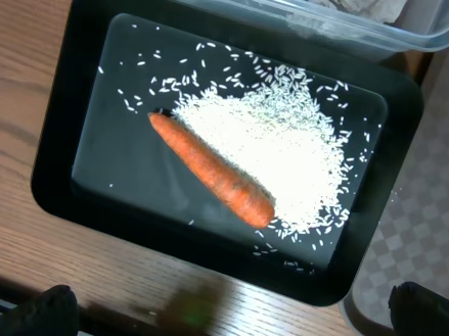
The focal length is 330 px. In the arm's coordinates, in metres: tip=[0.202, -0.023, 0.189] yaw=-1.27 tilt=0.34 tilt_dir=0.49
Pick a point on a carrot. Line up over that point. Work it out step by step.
Carrot: at (234, 189)
Spot straight below the gripper: (245, 201)
Gap right in the picture ~ -0.009 m
Gap up in the picture ~ 0.009 m
Picture right, in the arm's axes = (cos(yaw), sin(yaw)) = (cos(-1.27), sin(-1.27)) = (0.296, -0.955)
Picture up, in the arm's axes = (-sin(yaw), cos(yaw)) = (0.955, 0.296)
Move = gap right * picture right + gap up * picture up = -0.009 * (0.296, -0.955) + 0.009 * (0.955, 0.296) = (0.006, 0.011) m
Target = tip + move = (0.202, -0.023) + (0.006, 0.011) = (0.208, -0.012) m
Distance to move = sqrt(0.006**2 + 0.011**2) = 0.013 m
Lined up to begin with (within 0.02 m)? 0.013 < 0.02, so yes
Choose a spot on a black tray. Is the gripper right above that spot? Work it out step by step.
Black tray: at (130, 209)
Spot straight below the gripper: (245, 201)
Gap right in the picture ~ -0.105 m
Gap up in the picture ~ -0.015 m
Picture right, in the arm's axes = (cos(yaw), sin(yaw)) = (cos(-1.27), sin(-1.27)) = (0.296, -0.955)
Picture up, in the arm's axes = (-sin(yaw), cos(yaw)) = (0.955, 0.296)
Move = gap right * picture right + gap up * picture up = -0.105 * (0.296, -0.955) + (-0.015) * (0.955, 0.296) = (-0.045, 0.096) m
Target = tip + move = (0.202, -0.023) + (-0.045, 0.096) = (0.157, 0.073) m
Distance to move = sqrt((-0.045)**2 + 0.096**2) = 0.106 m
Lined up (within 0.02 m)? 0.106 >= 0.02, so no
